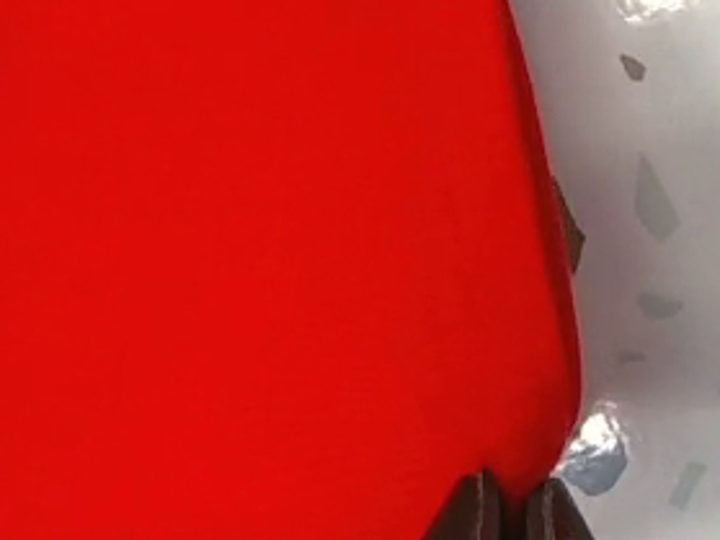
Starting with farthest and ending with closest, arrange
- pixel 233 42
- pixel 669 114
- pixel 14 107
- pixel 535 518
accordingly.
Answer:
1. pixel 14 107
2. pixel 233 42
3. pixel 669 114
4. pixel 535 518

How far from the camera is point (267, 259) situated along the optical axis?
208 mm

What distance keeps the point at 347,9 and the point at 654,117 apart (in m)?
0.059

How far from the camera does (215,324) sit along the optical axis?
0.215 meters

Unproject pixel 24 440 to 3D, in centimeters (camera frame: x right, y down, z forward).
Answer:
(-7.5, 3.9, 23.9)

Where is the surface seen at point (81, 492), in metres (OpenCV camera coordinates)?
(-0.062, 0.050, 0.236)

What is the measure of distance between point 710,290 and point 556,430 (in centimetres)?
4.0

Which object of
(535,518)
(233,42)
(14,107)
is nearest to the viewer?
(535,518)

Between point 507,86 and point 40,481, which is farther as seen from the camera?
point 40,481

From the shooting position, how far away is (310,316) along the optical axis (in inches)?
8.14

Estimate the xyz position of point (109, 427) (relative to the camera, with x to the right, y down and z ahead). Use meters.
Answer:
(-0.054, 0.035, 0.230)

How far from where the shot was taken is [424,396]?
0.200 metres

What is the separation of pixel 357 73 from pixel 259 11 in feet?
0.070

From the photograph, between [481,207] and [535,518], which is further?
[481,207]

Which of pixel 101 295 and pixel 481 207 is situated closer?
pixel 481 207

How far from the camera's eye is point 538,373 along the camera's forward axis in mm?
191

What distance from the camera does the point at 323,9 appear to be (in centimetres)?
19.3

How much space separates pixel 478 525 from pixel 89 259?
0.132 metres

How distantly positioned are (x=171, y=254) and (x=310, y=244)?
31 mm

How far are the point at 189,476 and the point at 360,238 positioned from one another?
0.219ft

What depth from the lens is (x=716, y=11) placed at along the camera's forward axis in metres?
0.166

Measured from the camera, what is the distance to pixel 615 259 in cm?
18.2

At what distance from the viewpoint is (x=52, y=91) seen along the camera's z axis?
218mm
